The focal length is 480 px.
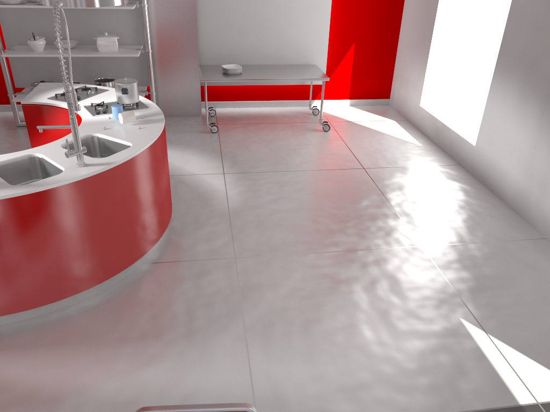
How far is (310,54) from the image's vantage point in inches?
250

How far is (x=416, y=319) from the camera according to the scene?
308 centimetres

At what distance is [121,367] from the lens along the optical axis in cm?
267

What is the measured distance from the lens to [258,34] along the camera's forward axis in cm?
611

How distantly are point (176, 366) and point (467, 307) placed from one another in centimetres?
193

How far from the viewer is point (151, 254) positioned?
11.9ft

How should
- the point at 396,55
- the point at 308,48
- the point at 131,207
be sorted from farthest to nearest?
the point at 396,55
the point at 308,48
the point at 131,207

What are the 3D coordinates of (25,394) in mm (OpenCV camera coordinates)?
(-1305, 987, 2491)

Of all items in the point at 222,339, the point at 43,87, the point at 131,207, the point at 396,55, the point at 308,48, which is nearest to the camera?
the point at 222,339

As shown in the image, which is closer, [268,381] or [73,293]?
[268,381]

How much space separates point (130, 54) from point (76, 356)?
150 inches

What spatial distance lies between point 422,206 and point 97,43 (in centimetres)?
403

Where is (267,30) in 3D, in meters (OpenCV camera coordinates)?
(-0.09, -2.25, 6.11)

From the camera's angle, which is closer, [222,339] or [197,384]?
[197,384]

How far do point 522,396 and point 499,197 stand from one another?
2.46 meters

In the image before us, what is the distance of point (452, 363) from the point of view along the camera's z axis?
2761mm

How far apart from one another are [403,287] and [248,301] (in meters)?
1.10

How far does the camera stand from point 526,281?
3463 millimetres

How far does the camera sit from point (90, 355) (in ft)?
8.97

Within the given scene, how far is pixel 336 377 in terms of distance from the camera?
265 centimetres

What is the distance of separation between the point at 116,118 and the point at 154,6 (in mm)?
2773

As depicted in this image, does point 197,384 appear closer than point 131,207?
Yes

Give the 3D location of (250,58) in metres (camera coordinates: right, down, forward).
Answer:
(-0.33, -1.94, 6.25)
